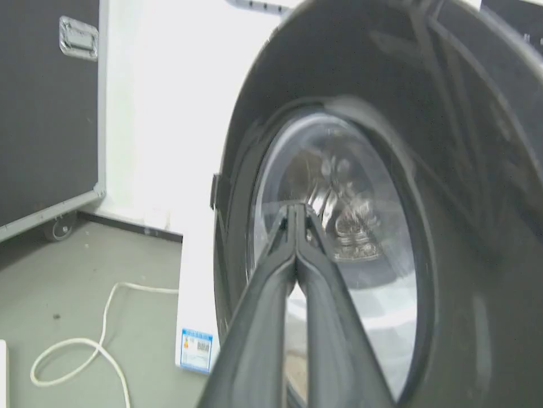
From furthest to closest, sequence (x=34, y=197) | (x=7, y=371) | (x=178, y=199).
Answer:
(x=178, y=199), (x=34, y=197), (x=7, y=371)

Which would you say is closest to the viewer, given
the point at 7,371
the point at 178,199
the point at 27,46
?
the point at 7,371

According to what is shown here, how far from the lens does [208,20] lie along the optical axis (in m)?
0.903

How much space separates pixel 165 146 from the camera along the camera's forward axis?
3.595 feet

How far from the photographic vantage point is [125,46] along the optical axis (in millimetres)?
1001

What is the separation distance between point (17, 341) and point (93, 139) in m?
0.690

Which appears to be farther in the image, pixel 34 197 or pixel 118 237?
pixel 118 237

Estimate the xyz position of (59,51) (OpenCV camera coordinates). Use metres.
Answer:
(-0.635, -0.455, 0.860)

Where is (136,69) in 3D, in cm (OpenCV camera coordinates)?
(-48.1, -47.9, 102.1)

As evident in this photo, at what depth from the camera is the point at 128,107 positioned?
1077 millimetres

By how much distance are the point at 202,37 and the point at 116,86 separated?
15.20 inches

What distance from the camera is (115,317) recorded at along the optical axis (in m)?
0.821

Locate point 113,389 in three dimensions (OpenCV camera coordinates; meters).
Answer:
(-0.338, 0.399, 0.627)

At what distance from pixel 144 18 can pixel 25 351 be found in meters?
1.018

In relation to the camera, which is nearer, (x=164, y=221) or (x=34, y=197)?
(x=34, y=197)

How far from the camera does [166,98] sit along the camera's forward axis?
3.383 ft

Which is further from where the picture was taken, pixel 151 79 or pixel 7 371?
pixel 151 79

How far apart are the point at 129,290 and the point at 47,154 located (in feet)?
1.645

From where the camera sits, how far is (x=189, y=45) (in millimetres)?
946

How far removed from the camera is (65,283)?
0.924 meters

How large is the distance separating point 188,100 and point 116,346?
0.780 meters

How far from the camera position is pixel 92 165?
112.3 cm

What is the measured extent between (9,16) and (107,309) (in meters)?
0.803
